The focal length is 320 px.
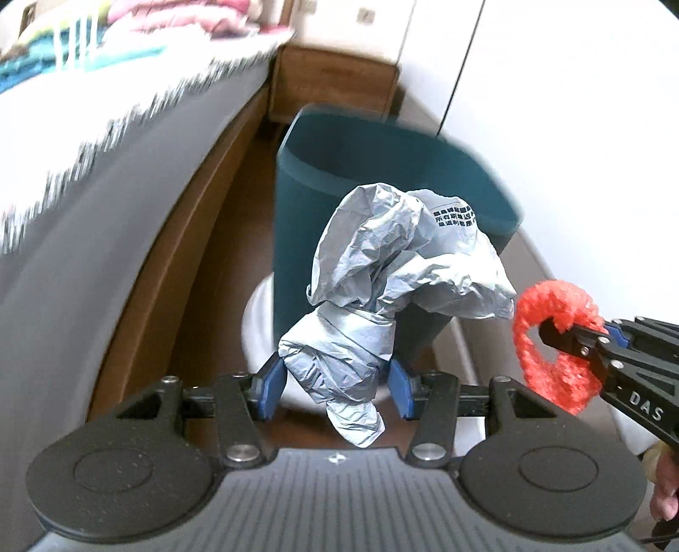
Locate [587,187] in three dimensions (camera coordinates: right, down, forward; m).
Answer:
(0.356, -0.137, 0.334)

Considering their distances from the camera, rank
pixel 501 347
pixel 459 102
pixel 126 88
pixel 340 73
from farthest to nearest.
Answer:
pixel 340 73 → pixel 459 102 → pixel 501 347 → pixel 126 88

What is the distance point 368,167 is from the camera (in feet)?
1.350

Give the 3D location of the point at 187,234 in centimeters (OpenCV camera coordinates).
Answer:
(-22.3, -7.3, 43.4)

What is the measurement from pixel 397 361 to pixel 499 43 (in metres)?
0.767

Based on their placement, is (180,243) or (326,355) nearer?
(326,355)

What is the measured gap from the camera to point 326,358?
0.130 metres

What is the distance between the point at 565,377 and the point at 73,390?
1.391ft

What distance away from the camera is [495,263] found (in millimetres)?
117

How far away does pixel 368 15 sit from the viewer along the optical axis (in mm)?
1124

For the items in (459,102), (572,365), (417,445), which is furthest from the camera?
(459,102)

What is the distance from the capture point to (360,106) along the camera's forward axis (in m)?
1.163

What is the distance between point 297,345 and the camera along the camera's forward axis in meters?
0.132

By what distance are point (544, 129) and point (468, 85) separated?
0.343 m

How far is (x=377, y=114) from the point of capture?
46.93 inches

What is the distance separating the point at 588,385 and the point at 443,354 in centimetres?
56.0

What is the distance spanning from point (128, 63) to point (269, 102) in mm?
822

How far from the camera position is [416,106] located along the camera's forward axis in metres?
1.029

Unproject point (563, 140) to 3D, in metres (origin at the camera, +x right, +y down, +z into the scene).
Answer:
(0.360, -0.228, 0.373)

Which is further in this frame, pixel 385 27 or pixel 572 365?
pixel 385 27

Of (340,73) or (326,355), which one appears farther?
(340,73)

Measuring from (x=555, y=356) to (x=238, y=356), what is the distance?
57.8 centimetres

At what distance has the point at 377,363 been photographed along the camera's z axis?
13.1 centimetres
